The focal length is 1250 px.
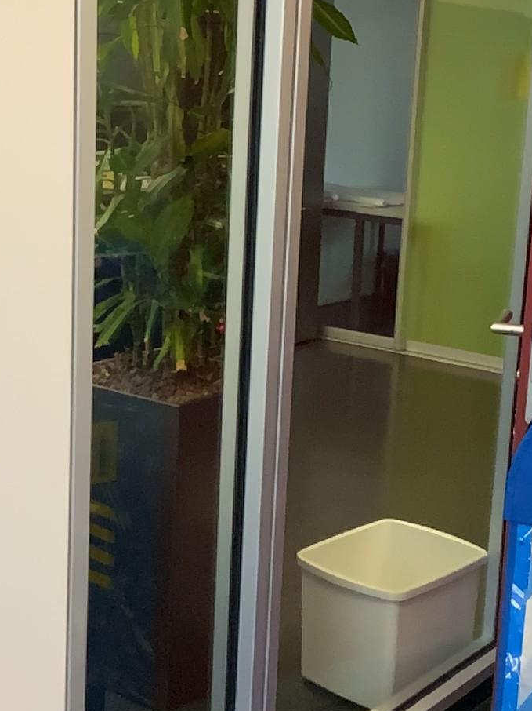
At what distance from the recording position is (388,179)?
2.82 m

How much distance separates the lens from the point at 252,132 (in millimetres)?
1977

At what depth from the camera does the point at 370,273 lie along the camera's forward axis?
2.72 metres

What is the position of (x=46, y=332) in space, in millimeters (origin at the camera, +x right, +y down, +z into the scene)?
(-288, -30, 1645)

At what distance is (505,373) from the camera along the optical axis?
2845 millimetres

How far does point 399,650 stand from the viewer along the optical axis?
9.62 ft

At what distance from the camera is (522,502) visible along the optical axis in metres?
1.73

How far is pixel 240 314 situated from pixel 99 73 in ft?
3.27

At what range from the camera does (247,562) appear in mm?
2166

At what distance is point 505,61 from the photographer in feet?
8.99

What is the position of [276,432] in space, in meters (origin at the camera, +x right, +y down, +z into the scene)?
(0.02, 0.13, 2.10)

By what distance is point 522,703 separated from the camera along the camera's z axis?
178 centimetres

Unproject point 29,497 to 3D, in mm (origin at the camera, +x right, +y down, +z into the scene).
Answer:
(-316, 189, 1677)
